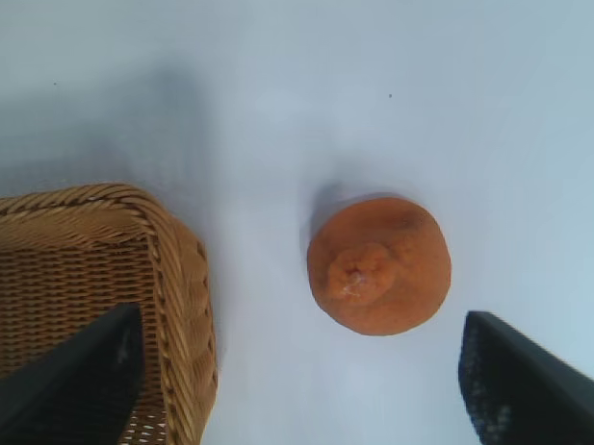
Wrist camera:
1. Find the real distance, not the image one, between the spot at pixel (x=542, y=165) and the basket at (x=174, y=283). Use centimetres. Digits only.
22.2
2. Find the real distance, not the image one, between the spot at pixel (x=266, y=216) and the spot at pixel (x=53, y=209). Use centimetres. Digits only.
13.0
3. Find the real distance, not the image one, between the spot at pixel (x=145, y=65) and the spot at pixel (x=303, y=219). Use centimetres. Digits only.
16.3
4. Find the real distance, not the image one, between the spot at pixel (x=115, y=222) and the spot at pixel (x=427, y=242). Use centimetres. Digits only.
19.4
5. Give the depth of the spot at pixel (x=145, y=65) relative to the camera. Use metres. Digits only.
0.362
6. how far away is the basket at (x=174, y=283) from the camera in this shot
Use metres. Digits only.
0.257
